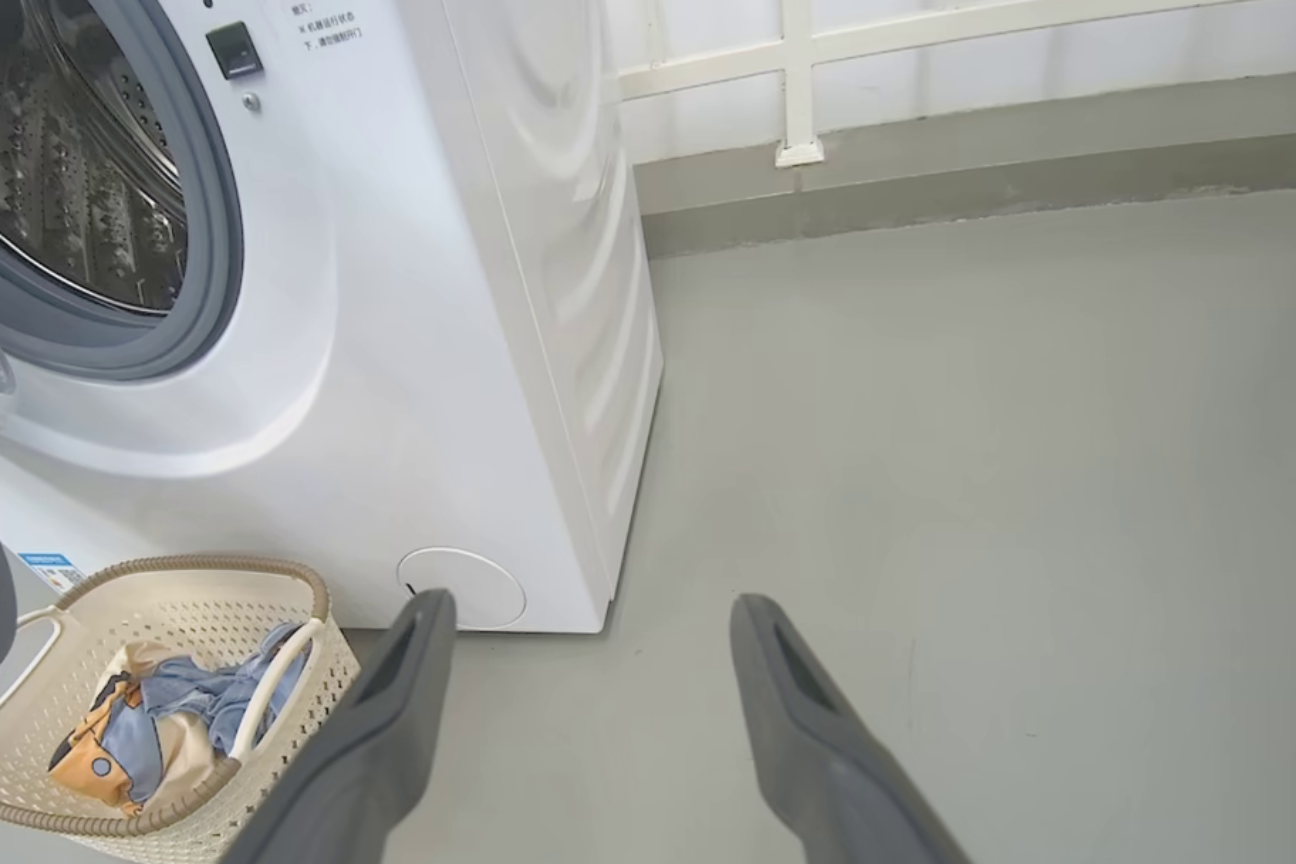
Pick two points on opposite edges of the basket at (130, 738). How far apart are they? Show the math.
Real size ≈ 22.4 cm
Edges: (69, 837), (244, 557)
Size in pixels = √((244 - 69)² + (837 - 557)²) = 330 px
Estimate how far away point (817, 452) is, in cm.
66.8
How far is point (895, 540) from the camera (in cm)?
56.7
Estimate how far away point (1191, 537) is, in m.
0.498
